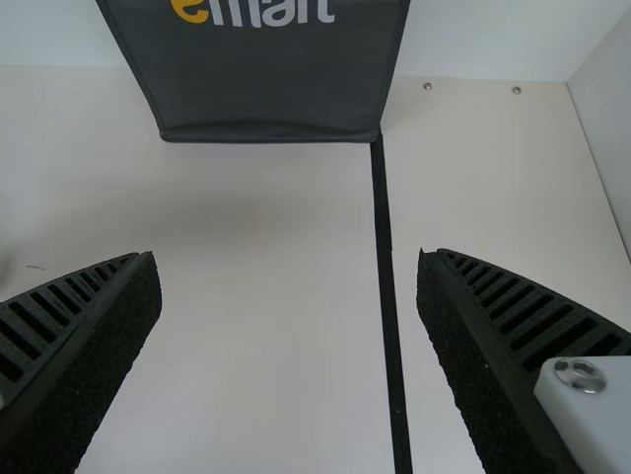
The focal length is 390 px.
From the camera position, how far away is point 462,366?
84 millimetres

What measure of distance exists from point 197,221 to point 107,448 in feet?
0.828

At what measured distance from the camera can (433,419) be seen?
0.393m

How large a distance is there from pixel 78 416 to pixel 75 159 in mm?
528

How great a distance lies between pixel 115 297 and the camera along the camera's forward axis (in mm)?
90

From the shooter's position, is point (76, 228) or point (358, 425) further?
point (76, 228)

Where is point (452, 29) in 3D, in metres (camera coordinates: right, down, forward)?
(0.185, -0.282, 0.523)

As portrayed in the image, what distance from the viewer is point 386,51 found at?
1.323 ft

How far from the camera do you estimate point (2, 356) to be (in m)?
0.070

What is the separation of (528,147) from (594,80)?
133 millimetres

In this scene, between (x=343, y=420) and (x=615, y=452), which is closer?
(x=615, y=452)

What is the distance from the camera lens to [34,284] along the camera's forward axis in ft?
1.428

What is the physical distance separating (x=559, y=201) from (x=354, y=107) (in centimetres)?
30.1

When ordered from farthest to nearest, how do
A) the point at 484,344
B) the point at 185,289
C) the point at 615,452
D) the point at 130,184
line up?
the point at 130,184, the point at 185,289, the point at 484,344, the point at 615,452

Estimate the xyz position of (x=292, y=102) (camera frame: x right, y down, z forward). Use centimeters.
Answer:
(-2.9, -16.0, 46.1)

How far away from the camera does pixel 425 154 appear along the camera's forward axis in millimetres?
532

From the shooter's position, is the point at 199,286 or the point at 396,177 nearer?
the point at 199,286

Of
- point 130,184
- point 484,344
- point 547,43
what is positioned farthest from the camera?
point 547,43

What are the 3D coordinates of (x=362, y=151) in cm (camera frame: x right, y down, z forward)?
(6.3, -11.6, 53.0)

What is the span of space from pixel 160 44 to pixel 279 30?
0.407 ft

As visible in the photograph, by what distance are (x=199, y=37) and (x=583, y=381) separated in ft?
1.346

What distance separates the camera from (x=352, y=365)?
1.348 feet

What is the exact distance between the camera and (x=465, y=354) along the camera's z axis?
0.083m
